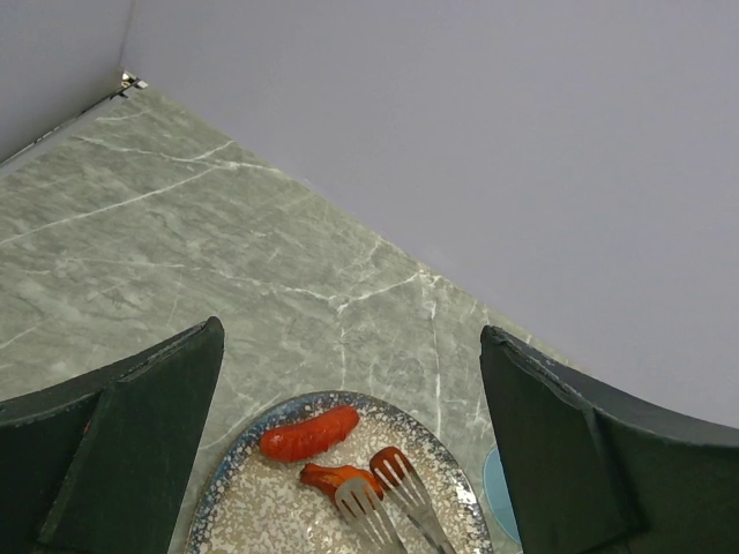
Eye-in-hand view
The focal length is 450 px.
### How far is the speckled plate from me, looking through this camera?
332 millimetres.

### Can the hand, opened 16 millimetres, get around the red sausage? Reply YES or NO.
NO.

